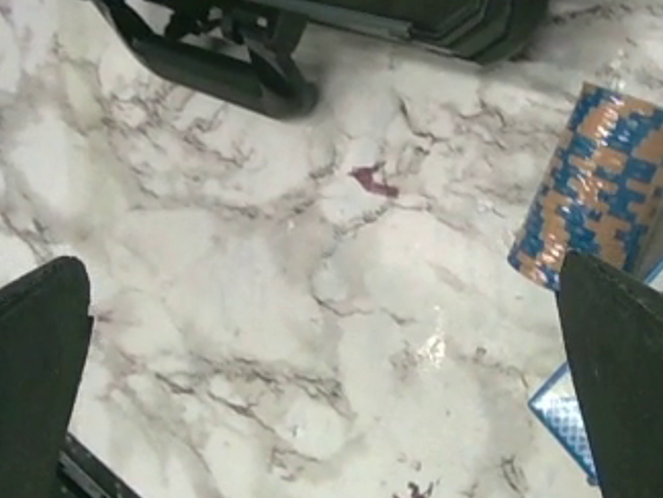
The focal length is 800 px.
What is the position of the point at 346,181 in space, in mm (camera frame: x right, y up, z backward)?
(7, 31, -363)

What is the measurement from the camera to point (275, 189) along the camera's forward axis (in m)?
0.390

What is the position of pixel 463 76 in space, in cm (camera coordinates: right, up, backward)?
(5.5, 7.1, -32.5)

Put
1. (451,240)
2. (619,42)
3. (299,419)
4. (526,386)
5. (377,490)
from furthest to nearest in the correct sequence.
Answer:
1. (299,419)
2. (377,490)
3. (451,240)
4. (526,386)
5. (619,42)

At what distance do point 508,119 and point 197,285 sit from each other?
0.192 meters

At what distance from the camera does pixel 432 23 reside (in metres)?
0.268

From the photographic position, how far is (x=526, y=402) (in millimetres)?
309

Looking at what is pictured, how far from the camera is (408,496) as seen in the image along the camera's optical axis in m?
0.343

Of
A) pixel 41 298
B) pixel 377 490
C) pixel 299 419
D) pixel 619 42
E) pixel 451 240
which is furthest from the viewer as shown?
pixel 299 419

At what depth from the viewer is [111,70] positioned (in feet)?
1.554

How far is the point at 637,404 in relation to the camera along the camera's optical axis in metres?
0.108

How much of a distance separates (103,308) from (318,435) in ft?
0.556

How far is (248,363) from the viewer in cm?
40.1

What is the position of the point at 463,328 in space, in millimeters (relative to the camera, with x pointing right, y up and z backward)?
(53, -32, -326)

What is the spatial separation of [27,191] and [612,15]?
39.0cm

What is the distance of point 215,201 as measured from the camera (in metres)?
0.416

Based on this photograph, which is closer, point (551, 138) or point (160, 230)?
point (551, 138)

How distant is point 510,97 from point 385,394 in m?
0.136

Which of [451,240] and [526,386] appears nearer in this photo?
[526,386]

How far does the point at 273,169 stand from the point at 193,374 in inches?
4.61

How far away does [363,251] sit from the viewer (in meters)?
0.358

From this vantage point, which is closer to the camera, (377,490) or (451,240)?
(451,240)
